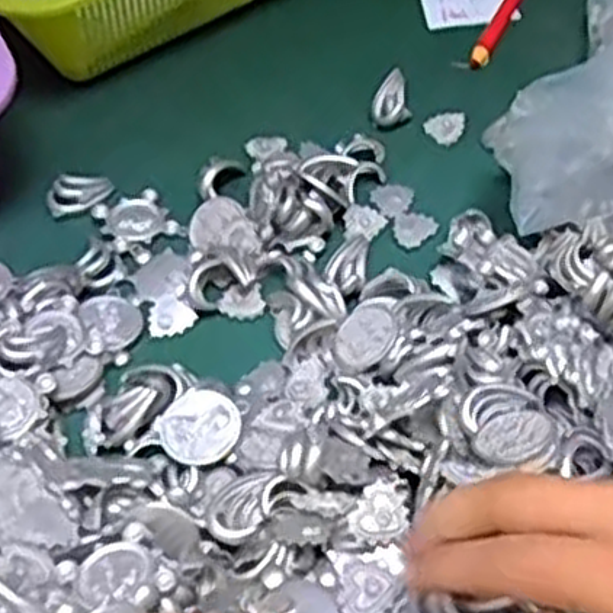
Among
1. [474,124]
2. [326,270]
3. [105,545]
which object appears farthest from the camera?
[474,124]

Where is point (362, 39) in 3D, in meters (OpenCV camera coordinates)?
(0.031, -0.148, 0.566)

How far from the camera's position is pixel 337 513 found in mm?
349

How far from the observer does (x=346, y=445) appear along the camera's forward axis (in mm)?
366

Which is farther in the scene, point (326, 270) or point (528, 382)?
point (326, 270)

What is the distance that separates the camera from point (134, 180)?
50.9 cm

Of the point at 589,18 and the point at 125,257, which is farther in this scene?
the point at 589,18

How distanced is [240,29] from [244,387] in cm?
24.7

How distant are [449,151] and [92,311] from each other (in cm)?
18.6

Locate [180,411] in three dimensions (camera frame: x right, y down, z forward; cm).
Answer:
(-4.6, 3.9, 40.0)

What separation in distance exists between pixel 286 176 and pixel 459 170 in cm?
8.6

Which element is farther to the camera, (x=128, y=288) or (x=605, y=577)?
(x=128, y=288)

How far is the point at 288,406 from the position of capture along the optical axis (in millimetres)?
401

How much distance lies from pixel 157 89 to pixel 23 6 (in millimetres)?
82

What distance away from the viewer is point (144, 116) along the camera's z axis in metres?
0.54

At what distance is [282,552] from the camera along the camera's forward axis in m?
0.35

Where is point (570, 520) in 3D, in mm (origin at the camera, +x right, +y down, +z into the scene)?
(71, 58, 277)

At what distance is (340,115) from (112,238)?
131 millimetres

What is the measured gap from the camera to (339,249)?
1.529 feet

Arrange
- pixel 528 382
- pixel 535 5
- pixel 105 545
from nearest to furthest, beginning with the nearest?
pixel 105 545 < pixel 528 382 < pixel 535 5

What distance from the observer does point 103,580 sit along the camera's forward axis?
0.35 meters

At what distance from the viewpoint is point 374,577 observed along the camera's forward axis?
32.6 cm

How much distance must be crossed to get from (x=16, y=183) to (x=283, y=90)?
0.463 ft
